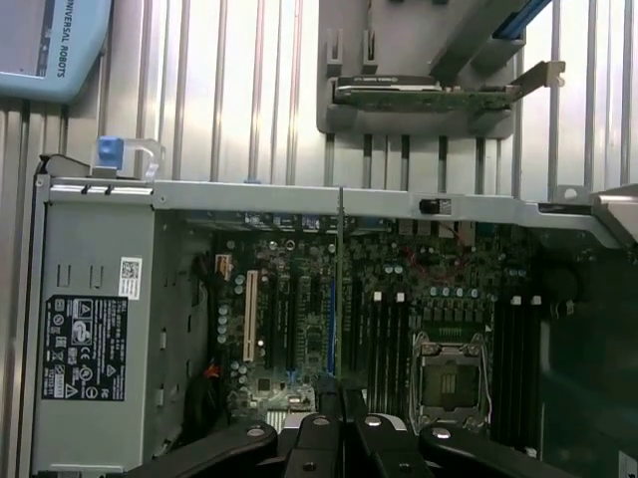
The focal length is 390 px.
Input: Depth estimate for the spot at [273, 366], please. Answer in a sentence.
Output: The z-distance from the camera to the spot at [273, 366] is 38.3cm.
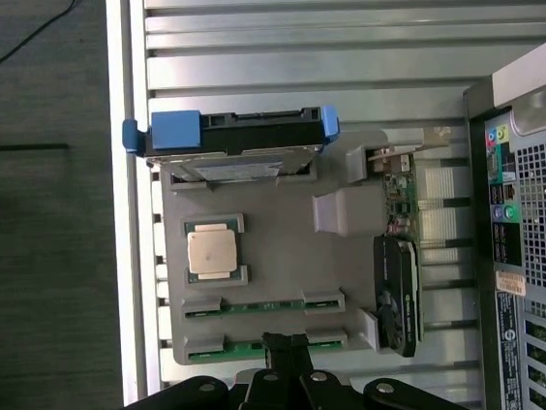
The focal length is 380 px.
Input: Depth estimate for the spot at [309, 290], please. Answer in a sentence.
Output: The z-distance from the camera to the spot at [309, 290] is 35.8cm.
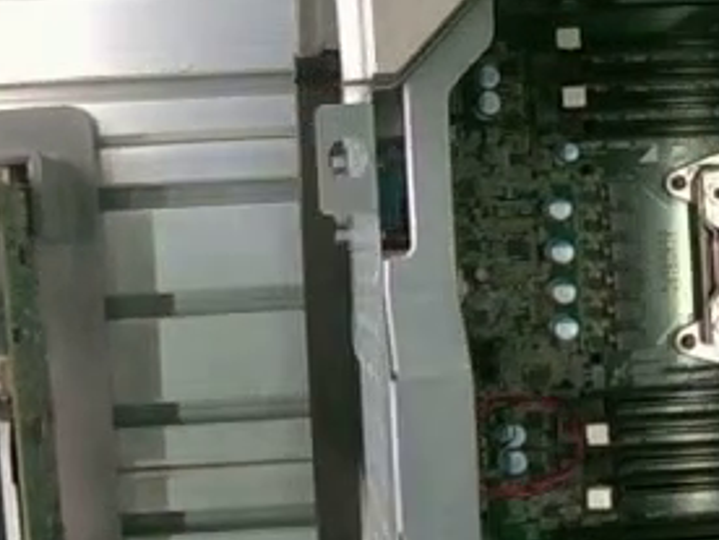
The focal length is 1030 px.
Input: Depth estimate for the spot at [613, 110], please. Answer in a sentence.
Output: The z-distance from the camera to the spot at [613, 110] is 36.1cm.
